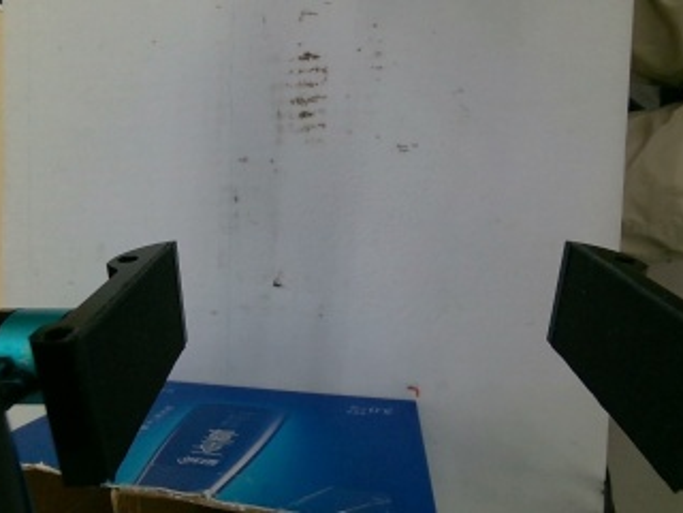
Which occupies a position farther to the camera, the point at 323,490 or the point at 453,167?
the point at 453,167

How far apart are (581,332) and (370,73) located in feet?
1.00

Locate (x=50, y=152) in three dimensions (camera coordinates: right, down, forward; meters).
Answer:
(-0.249, -0.089, 0.386)

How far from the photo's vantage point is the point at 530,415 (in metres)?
0.36

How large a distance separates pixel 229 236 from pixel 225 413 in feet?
0.45

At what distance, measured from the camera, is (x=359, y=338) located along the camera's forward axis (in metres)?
0.37

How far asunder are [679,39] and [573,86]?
0.23m

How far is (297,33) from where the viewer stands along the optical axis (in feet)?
1.19

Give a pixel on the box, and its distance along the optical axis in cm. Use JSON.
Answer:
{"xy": [302, 454], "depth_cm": 26.7}

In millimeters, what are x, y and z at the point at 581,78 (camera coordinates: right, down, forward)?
(177, -132, 345)

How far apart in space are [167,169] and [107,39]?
12.1 centimetres

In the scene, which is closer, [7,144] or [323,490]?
[323,490]

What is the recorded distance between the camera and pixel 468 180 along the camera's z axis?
1.165 feet

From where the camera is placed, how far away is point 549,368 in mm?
355

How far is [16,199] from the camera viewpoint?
39.0 cm

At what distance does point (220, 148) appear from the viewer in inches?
14.62

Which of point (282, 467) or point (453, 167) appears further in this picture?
point (453, 167)

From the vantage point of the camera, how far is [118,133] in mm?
379
